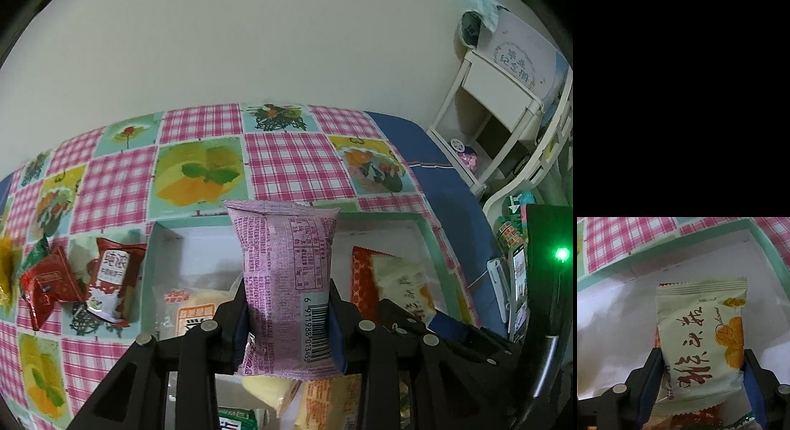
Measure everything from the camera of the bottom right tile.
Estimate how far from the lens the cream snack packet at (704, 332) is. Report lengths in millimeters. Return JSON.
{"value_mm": 112}
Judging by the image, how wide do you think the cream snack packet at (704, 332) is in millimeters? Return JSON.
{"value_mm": 50}
